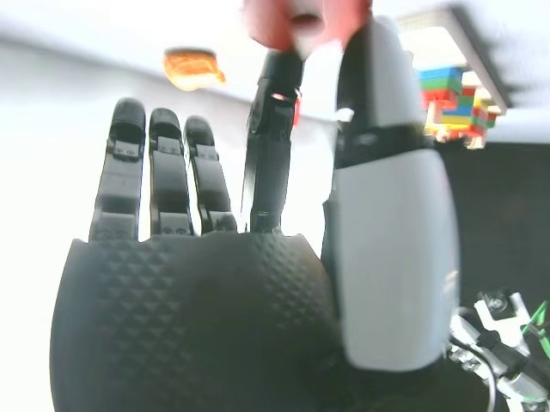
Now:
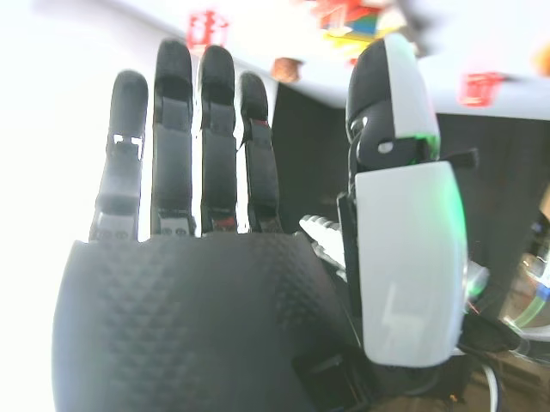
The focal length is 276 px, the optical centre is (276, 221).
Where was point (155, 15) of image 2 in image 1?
[231, 89]
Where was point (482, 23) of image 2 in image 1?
out of view
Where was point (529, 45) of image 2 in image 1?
out of view
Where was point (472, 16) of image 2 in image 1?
out of view
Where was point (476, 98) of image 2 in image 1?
out of view
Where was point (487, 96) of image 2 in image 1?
out of view
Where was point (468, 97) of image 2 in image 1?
out of view
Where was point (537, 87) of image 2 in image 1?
out of view
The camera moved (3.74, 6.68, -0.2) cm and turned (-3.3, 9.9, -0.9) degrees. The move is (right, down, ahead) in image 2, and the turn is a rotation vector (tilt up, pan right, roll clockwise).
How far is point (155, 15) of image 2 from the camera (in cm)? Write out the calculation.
Same point in image 1: (231, 89)
Lens distortion: too large to triangulate
Depth ≈ 32.5 cm
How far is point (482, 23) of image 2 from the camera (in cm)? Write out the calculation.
Same point in image 1: out of view, so can't triangulate
Depth ≈ 25.0 cm
